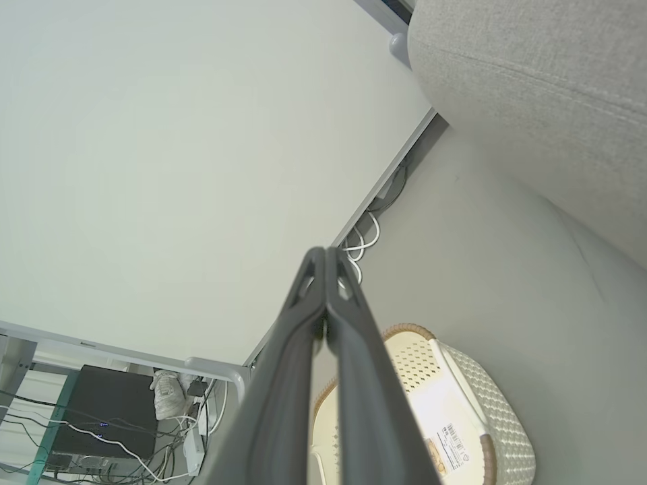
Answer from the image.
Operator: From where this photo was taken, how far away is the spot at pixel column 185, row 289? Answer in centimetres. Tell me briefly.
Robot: It's roughly 80.4 cm from the lens.
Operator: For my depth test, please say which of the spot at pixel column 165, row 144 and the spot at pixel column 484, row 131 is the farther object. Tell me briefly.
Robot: Probably the spot at pixel column 165, row 144.
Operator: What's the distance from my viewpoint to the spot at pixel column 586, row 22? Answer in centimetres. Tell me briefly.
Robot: The spot at pixel column 586, row 22 sits about 16.3 cm away.
